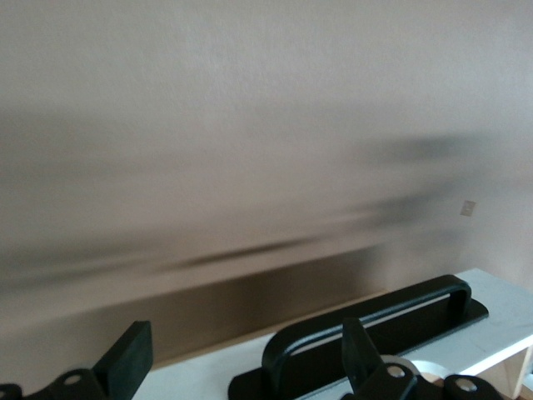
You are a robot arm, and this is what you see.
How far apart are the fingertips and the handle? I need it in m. ~0.070m
